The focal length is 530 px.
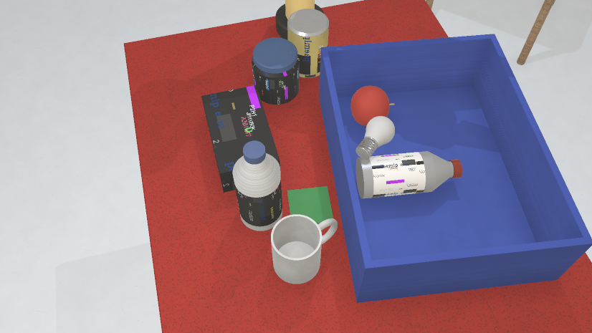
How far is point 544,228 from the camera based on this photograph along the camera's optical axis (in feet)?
2.572

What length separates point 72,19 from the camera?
6.750 ft

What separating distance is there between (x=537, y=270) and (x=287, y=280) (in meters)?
0.351

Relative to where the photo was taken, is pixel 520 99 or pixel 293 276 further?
pixel 520 99

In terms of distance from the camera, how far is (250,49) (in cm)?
106.0

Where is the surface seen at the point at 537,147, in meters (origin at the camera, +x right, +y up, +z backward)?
(0.356, 0.029, -0.783)

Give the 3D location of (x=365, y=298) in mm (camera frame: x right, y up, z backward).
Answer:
(98, -188, -753)

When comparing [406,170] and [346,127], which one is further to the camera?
[346,127]

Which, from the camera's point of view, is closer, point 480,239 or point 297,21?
point 480,239

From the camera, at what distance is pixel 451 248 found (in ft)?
2.650

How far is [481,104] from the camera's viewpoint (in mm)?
966

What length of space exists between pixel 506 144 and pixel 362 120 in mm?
242

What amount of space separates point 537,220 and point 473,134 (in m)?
0.198

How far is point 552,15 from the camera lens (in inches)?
81.32

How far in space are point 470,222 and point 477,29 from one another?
140.1 centimetres

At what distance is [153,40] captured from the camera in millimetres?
1076

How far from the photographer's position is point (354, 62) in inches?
36.00
